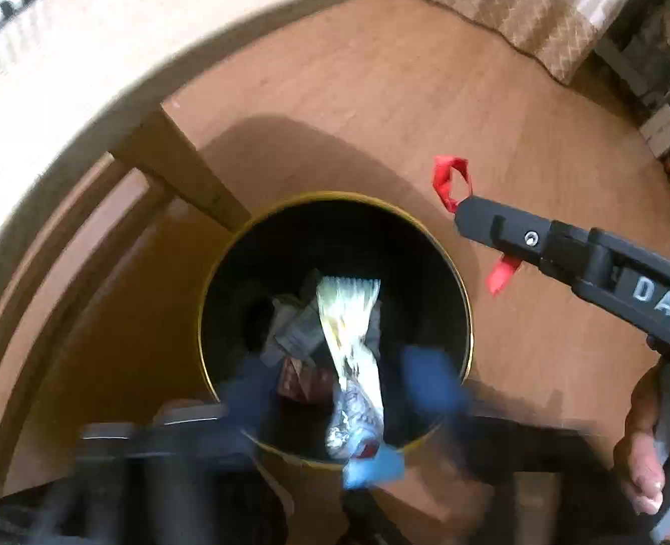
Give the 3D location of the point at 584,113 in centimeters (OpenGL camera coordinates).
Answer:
(116.3, 75.5, -94.9)

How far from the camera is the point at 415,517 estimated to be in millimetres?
426

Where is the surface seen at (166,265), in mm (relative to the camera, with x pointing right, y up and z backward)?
(-289, 13, -474)

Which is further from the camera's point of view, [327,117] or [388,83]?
[388,83]

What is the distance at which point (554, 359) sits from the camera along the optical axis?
1.802 ft

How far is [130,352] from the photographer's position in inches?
17.22

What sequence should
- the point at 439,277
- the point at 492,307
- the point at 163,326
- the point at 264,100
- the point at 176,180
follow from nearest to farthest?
the point at 176,180
the point at 439,277
the point at 163,326
the point at 492,307
the point at 264,100

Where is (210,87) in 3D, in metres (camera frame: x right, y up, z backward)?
(-0.322, 0.476, -0.647)

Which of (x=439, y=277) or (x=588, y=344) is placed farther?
(x=588, y=344)

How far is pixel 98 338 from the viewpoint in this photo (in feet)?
1.383

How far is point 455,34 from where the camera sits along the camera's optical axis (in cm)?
94.8

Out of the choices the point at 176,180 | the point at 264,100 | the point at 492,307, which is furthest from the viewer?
the point at 264,100

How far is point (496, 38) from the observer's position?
101.6cm

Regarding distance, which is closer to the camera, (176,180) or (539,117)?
(176,180)

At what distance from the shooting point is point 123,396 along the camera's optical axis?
0.412 m

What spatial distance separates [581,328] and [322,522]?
731 mm

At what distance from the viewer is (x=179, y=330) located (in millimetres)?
461

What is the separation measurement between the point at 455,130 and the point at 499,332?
526mm

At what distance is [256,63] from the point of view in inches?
27.58

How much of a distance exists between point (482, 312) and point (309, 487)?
459 millimetres

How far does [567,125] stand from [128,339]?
4.927ft

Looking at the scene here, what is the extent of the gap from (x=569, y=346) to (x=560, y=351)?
0.127ft

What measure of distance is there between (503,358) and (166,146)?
0.632 m
